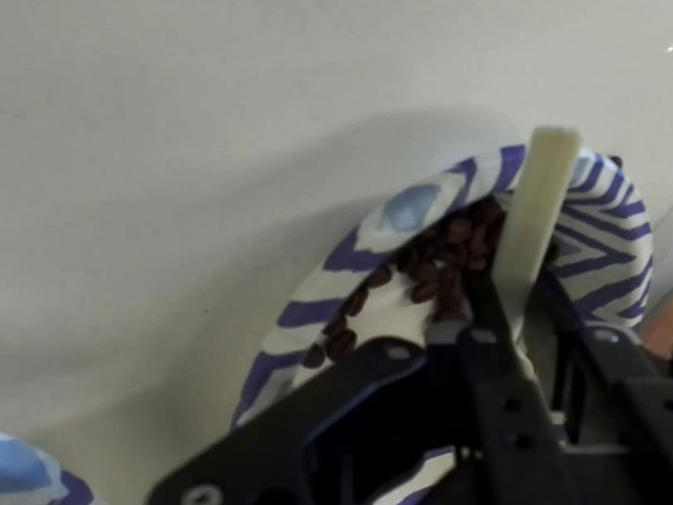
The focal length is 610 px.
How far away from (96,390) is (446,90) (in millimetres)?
121

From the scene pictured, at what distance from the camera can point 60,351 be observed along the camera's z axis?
0.151 meters

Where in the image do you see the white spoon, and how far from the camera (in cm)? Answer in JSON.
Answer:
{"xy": [538, 198], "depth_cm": 14.3}

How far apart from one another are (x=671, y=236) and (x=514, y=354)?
17.0cm

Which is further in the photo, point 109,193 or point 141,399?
point 141,399

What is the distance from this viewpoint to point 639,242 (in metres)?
0.177

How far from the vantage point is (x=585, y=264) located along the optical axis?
191mm

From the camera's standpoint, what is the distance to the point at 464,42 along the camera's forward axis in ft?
0.529

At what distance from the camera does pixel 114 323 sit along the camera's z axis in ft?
0.505

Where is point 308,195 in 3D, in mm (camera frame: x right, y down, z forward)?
(-7, -15, 162)

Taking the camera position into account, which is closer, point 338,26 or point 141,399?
point 338,26

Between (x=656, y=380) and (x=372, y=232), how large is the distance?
71 mm

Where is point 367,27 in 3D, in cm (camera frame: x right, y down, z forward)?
(0.8, -5.4, 14.7)

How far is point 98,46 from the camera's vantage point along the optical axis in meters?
0.124

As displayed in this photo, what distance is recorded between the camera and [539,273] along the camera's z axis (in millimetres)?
159

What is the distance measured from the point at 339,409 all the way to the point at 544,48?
129 millimetres

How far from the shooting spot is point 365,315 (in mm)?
192

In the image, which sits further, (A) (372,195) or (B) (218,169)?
(A) (372,195)
